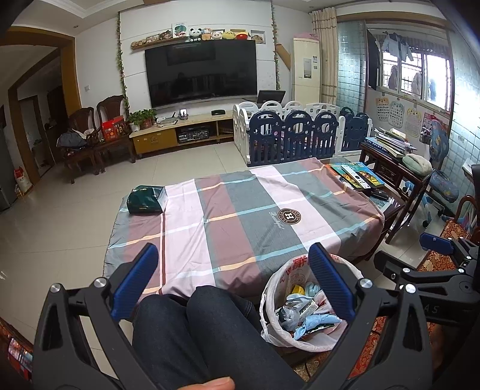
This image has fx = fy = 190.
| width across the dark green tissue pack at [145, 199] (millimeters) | 110 |
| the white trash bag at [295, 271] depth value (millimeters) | 474 |
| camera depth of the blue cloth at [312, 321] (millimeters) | 363 |
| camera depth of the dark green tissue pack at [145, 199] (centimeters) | 65.7 |
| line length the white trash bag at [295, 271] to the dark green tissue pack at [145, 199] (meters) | 0.582 |
